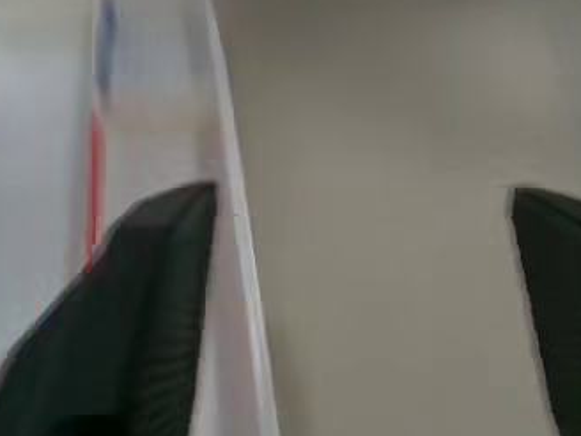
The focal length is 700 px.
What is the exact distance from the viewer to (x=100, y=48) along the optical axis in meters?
0.248

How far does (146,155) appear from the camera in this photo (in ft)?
0.716

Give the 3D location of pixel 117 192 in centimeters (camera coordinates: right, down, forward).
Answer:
(-5.1, -0.8, 21.0)

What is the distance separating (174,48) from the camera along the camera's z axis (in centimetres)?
24.9

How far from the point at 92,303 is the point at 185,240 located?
0.015m

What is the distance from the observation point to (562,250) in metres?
0.084

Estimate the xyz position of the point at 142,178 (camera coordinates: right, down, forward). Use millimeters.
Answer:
(-44, -12, 212)

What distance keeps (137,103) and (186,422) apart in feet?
0.550

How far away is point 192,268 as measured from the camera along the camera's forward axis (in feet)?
0.277

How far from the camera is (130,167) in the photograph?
0.706ft

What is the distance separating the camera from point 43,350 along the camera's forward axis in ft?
0.221

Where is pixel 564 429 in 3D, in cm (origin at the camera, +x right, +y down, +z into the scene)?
(3.2, 2.5, 8.3)

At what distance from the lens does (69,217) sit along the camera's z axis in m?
0.203

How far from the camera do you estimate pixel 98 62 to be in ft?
0.800
